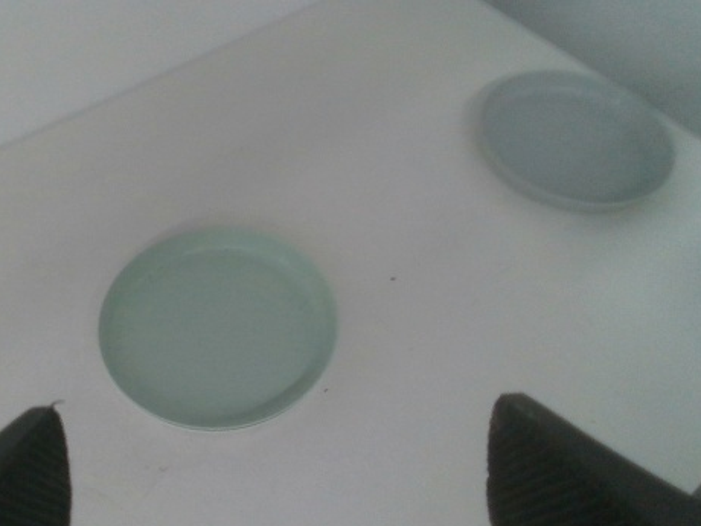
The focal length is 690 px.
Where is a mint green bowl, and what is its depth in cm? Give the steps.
Pixel: (218, 314)
Endpoints: (99, 328), (336, 328)
Size in the image = 336 - 99 = 237 px
True size ≈ 18.5 cm
Distance = focal length × true size / size in the image = 690 × 18.5 / 237 = 53.9 cm
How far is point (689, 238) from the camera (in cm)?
60.8
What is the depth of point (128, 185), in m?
0.638
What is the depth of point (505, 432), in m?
0.109
